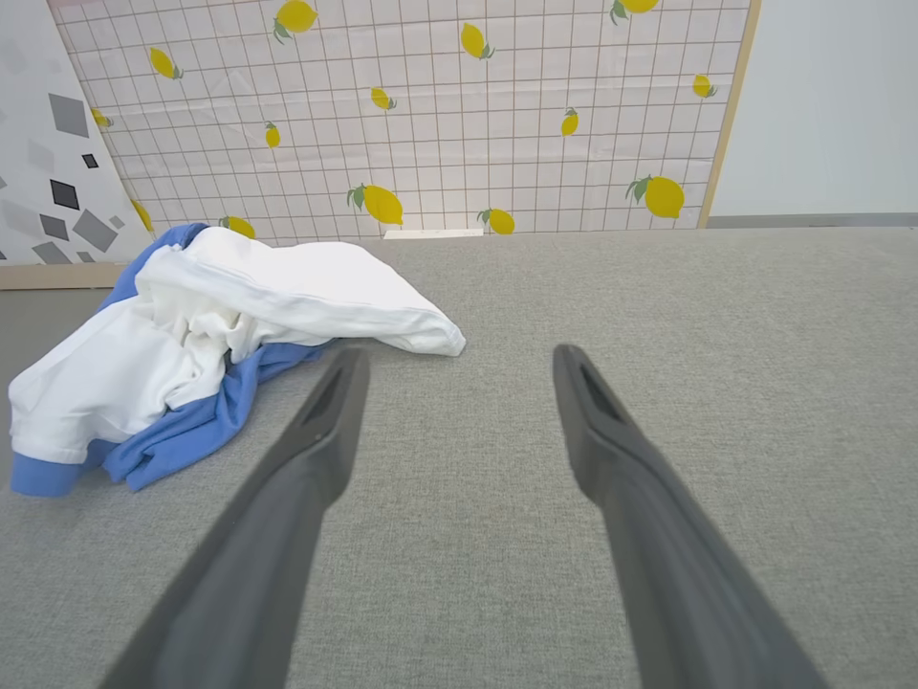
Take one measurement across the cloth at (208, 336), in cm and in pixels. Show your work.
Real size ≈ 25.5 cm
Endpoints: (13, 419), (382, 263)
Apparent size = √((382 - 13)² + (419 - 263)²) = 401 px
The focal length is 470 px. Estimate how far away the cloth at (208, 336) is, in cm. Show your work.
Distance = focal length · real size / apparent size = 470 · 25.5 / 401 = 29.9 cm
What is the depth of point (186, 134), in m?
0.946
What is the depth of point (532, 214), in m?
0.999
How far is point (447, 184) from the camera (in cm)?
97.3
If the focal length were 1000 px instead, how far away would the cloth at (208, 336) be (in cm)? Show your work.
Distance = focal length · real size / apparent size = 1000 · 25.5 / 401 = 63.6 cm
